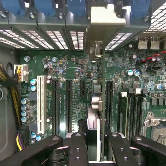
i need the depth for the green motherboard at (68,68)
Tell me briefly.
Around 208 mm.
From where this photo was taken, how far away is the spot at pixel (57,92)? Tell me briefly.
Roughly 207 mm.
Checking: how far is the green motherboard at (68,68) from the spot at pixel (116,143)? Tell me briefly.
About 139 mm, straight-line.
